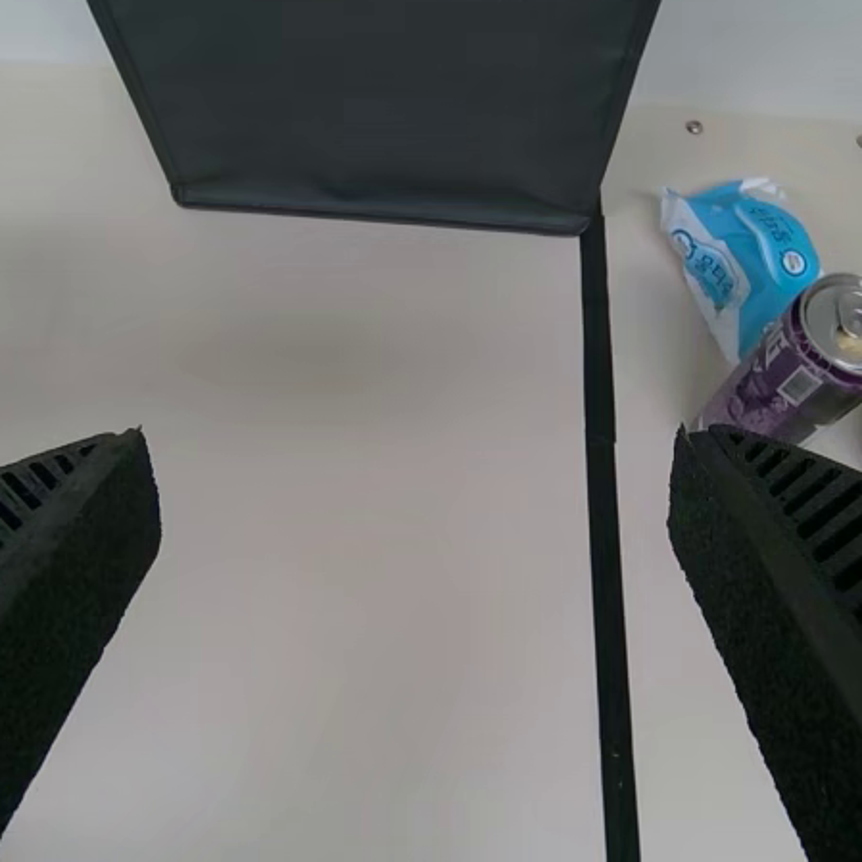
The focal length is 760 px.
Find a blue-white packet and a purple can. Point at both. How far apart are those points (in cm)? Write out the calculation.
Blue-white packet: at (749, 256), depth ≈ 47.0 cm
Purple can: at (843, 338), depth ≈ 34.0 cm
Gap across the image ≈ 6.3 cm
Depth gap = 47.0 - 34.0 = 13.0 cm
Distance = √(gap across the image² + depth gap²) = √(6.3² + 13.0²) = 14.4 cm
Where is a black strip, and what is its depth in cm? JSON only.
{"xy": [596, 323], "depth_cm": 50.4}
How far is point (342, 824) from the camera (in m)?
0.371
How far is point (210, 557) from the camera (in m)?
0.421
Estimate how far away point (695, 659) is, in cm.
41.8
